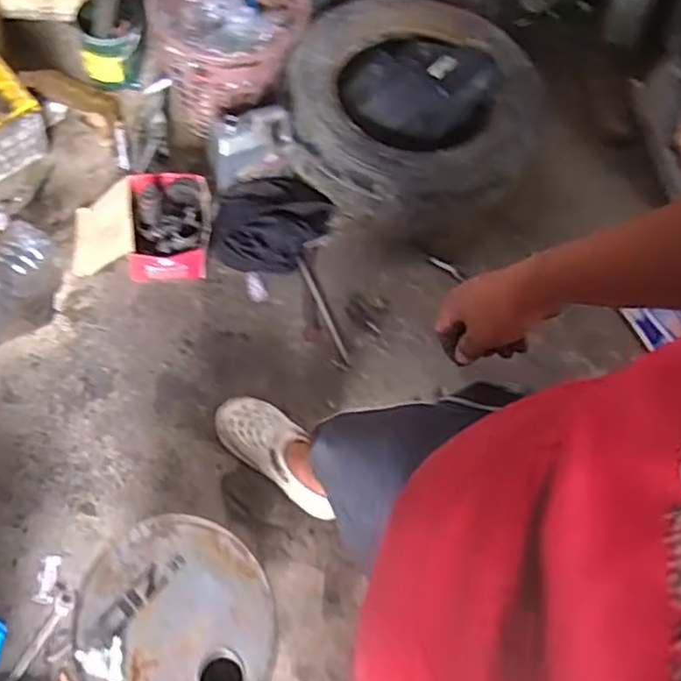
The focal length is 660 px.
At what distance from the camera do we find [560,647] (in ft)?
0.951

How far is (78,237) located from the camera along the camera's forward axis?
146.6 cm

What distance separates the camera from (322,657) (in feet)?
4.162

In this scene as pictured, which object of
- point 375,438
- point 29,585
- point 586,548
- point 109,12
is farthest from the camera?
point 109,12

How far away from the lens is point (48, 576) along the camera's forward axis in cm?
123.2

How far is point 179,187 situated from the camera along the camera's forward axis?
1424 mm

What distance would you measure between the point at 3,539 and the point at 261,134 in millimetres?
999

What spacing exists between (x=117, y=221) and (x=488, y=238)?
89.1 centimetres

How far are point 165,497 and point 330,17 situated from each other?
120.7 cm

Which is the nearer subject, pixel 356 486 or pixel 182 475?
pixel 356 486

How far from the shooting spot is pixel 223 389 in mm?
1435

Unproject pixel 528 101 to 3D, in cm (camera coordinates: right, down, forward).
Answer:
(45.1, -60.3, 168.4)

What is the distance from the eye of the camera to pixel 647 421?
30.3 centimetres

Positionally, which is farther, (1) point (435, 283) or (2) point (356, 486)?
(1) point (435, 283)

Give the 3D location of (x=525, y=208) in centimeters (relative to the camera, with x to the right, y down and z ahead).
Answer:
(42.1, -32.5, 164.0)

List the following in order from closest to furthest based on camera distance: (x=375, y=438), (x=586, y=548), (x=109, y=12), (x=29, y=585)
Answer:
(x=586, y=548), (x=375, y=438), (x=29, y=585), (x=109, y=12)

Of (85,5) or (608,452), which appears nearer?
(608,452)

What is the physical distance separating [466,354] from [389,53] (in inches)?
47.53

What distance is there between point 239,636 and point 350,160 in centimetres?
100.0

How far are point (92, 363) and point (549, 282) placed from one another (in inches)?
41.85

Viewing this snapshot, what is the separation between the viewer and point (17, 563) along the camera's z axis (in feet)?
4.004

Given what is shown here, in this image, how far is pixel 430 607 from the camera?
0.357 metres

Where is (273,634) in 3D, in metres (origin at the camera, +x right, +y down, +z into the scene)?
(-0.103, 0.400, 0.969)
